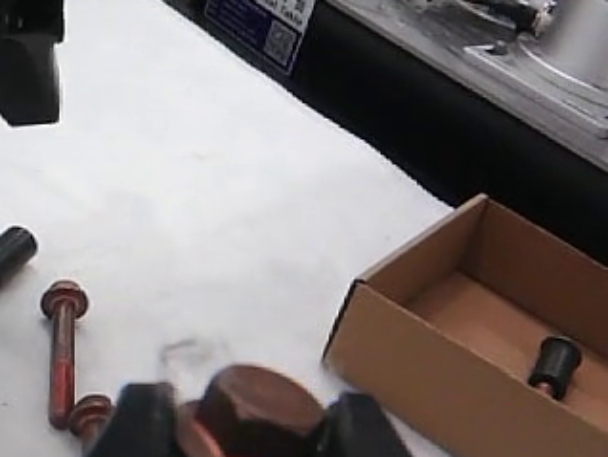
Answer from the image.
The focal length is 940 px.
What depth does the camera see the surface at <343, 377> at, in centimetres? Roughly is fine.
42 centimetres
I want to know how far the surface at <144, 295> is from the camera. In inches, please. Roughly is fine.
17 inches
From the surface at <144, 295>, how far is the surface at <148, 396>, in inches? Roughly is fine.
13 inches
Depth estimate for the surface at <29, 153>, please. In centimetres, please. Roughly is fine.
50 centimetres
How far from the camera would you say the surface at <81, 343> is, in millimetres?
387 millimetres
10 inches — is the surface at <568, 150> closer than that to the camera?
No
